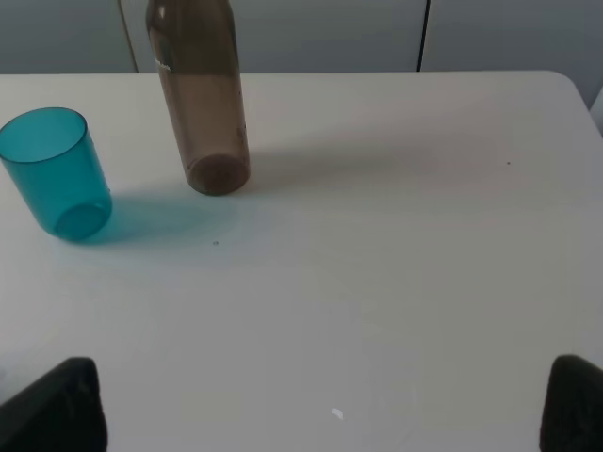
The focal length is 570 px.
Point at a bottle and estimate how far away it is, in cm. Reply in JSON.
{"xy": [191, 32], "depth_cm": 38.6}
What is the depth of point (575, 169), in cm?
54.2
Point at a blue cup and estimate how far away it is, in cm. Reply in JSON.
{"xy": [40, 137], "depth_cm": 45.8}
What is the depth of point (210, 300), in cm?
44.0
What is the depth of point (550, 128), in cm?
58.2
